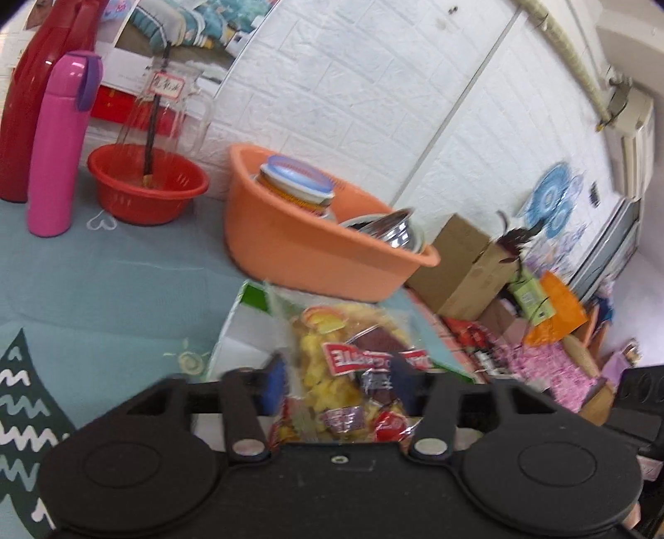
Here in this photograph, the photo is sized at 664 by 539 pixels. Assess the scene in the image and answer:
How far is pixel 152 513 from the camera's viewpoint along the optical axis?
36mm

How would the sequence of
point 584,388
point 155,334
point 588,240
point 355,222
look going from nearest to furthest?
point 155,334
point 355,222
point 584,388
point 588,240

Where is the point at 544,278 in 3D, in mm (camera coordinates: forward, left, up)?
(1172, -921, 24)

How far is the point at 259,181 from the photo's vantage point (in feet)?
1.265

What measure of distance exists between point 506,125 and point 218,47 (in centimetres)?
70.8

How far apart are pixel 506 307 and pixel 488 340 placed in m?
0.125

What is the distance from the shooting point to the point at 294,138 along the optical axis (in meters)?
0.499

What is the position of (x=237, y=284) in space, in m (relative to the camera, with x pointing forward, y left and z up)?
(0.353, 0.122, 0.000)

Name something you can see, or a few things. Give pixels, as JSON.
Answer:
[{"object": "box", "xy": [233, 327]}]

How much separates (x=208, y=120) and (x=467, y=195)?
668 millimetres

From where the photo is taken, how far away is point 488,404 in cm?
8.0

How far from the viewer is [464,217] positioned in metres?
0.824

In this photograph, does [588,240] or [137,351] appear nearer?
[137,351]

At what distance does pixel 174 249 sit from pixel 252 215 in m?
0.110

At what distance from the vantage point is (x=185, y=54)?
306 millimetres

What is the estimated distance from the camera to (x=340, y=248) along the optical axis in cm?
35.6

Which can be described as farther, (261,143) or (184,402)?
(261,143)

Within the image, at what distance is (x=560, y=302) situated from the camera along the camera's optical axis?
106.4 cm
